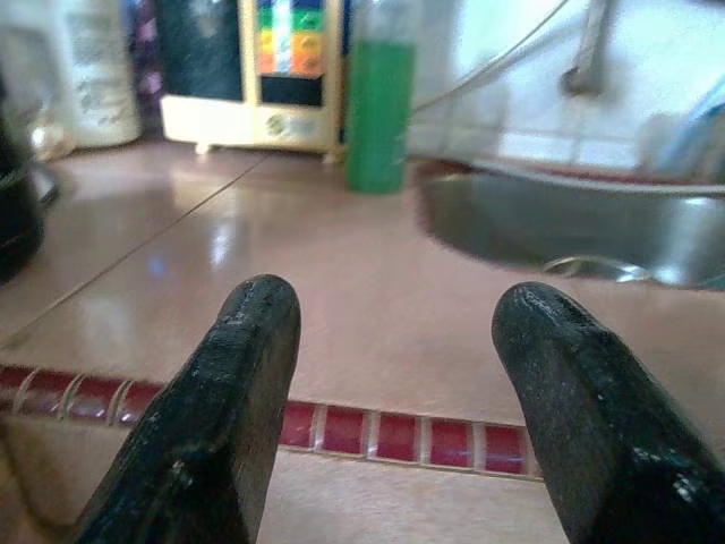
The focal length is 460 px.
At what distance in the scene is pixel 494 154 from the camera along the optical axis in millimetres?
668

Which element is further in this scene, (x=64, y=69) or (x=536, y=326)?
(x=64, y=69)

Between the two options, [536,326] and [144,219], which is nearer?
[536,326]

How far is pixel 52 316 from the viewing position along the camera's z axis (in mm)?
226

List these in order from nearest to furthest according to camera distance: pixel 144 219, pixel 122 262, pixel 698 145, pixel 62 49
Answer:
pixel 122 262 < pixel 144 219 < pixel 62 49 < pixel 698 145

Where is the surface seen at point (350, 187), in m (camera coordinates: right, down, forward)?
(-0.016, -0.082, 0.449)

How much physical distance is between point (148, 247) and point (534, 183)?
47.5cm

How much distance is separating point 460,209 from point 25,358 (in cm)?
50.3

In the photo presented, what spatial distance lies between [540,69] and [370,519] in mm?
616

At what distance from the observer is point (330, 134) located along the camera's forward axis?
49.9 centimetres

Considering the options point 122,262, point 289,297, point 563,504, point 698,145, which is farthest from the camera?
point 698,145

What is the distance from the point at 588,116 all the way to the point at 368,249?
0.484m

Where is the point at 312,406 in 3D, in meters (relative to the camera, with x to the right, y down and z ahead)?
(-0.022, 0.055, 0.188)

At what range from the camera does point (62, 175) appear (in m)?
0.421

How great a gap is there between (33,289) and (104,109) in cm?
34.5

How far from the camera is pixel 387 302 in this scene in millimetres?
264

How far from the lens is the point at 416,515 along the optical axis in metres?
0.184

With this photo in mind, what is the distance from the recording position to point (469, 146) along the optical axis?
66.6cm

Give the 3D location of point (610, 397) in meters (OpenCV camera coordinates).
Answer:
(0.035, 0.018, 0.065)

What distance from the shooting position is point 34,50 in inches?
18.31

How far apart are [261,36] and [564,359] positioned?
480 millimetres

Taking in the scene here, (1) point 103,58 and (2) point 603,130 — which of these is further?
(2) point 603,130

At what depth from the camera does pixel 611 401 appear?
6.4 cm
